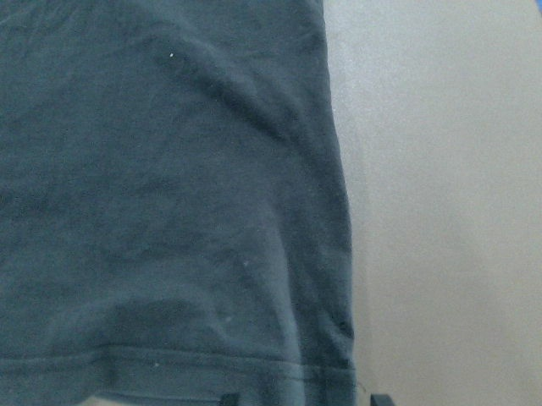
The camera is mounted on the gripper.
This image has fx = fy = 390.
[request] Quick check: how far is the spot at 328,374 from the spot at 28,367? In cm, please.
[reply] 13.1 centimetres
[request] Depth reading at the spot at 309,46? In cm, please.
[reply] 24.3 centimetres
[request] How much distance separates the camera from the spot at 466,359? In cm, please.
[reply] 17.5 centimetres
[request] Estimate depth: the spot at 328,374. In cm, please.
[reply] 17.0 centimetres
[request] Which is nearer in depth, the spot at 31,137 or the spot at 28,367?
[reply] The spot at 28,367
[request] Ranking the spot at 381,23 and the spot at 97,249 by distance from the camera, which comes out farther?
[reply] The spot at 381,23
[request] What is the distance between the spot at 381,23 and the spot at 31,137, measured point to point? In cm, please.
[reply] 22.6 centimetres
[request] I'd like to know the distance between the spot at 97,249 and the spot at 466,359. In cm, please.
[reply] 18.1 centimetres
